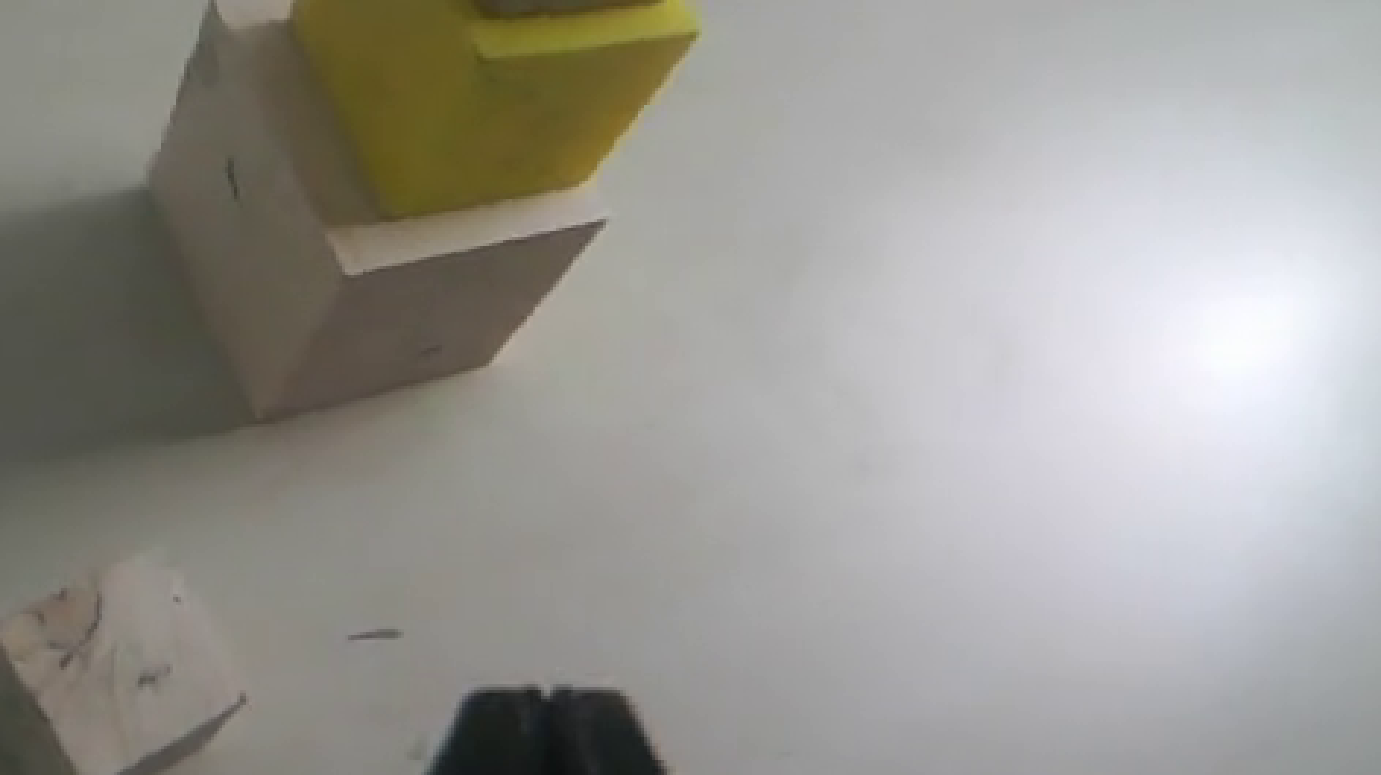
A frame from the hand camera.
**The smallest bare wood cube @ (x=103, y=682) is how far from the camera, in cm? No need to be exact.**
30

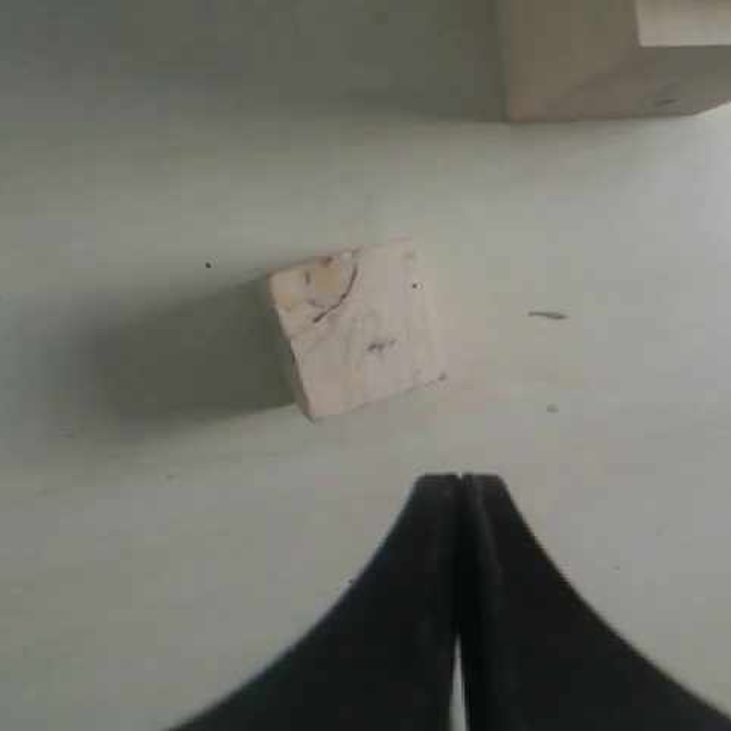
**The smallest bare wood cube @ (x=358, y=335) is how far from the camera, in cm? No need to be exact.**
19

